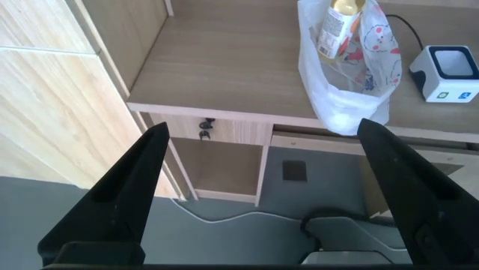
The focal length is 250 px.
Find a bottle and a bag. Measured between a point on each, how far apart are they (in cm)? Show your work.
Bottle: at (343, 16), depth ≈ 48.7 cm
Bag: at (375, 71), depth ≈ 52.2 cm
Gap in the image plane ≈ 13.2 cm
Depth gap = 52.2 - 48.7 = 3.5 cm
Straight-line distance = √(gap in the image plane² + depth gap²) = √(13.2² + 3.5²) = 13.7 cm
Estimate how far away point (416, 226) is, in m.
0.087
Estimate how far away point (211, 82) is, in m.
0.540
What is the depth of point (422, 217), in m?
0.084
